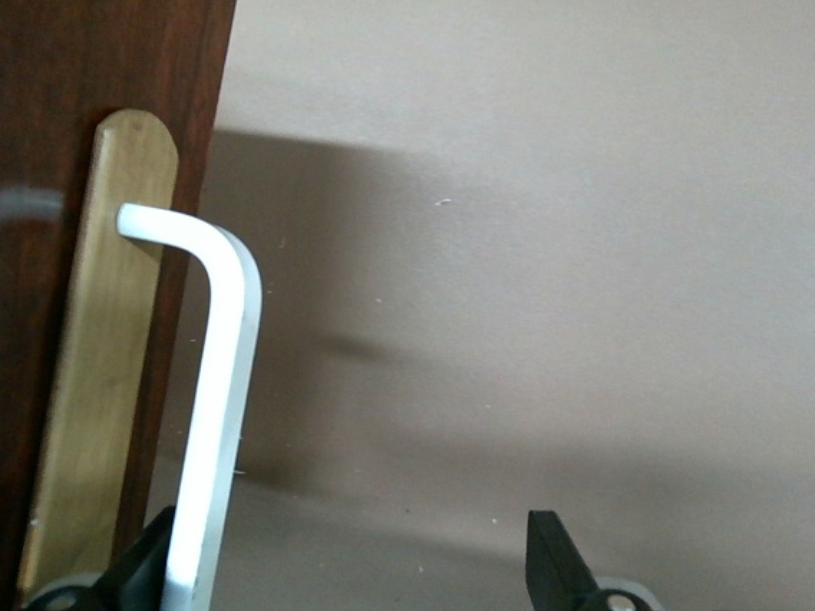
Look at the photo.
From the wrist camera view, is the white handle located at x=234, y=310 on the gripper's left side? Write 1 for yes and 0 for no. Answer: 1
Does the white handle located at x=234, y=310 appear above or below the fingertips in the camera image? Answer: above
